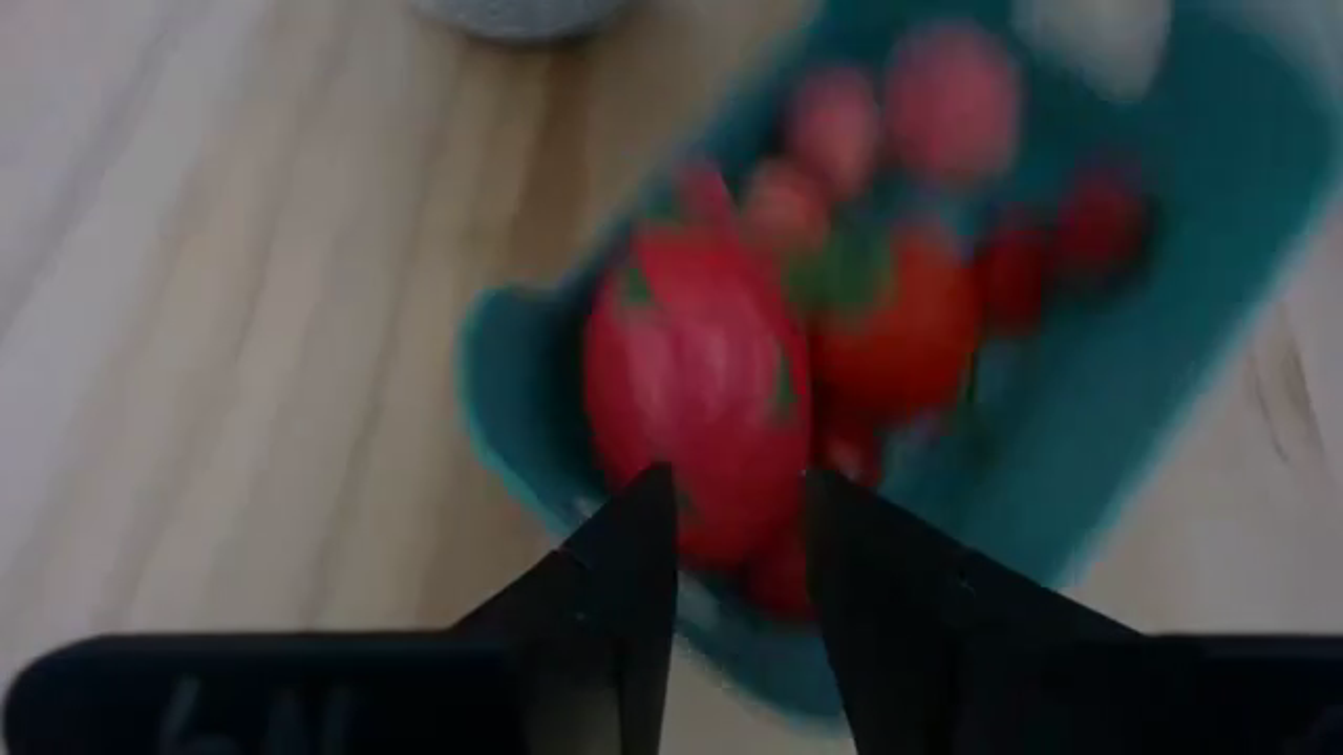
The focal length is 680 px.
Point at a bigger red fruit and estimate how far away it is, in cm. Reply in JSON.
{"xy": [697, 380], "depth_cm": 12.1}
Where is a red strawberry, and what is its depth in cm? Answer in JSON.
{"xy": [832, 137], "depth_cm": 16.0}
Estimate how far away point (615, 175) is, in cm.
19.9
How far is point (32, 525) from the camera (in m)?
0.15
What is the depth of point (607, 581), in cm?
6.8
